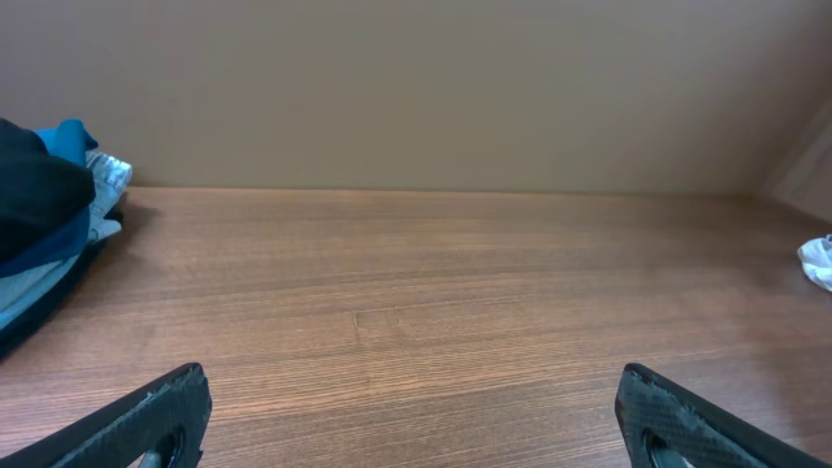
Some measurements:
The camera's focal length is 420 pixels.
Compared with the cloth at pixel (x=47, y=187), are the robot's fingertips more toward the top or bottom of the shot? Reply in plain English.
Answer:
The robot's fingertips are closer to the bottom edge than the cloth at pixel (x=47, y=187).
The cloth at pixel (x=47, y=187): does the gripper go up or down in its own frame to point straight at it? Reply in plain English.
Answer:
To aim directly at the cloth at pixel (x=47, y=187), the end effector must shift, in its own frame, down.
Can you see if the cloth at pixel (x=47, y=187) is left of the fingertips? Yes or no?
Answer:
Yes.
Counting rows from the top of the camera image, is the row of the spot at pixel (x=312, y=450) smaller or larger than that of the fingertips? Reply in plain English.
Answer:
The row number is larger for the spot at pixel (x=312, y=450).
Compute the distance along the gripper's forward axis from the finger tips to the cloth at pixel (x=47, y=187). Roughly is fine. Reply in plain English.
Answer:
Depth-wise, along the approach, the cloth at pixel (x=47, y=187) lies in front of the fingers by 23 cm.
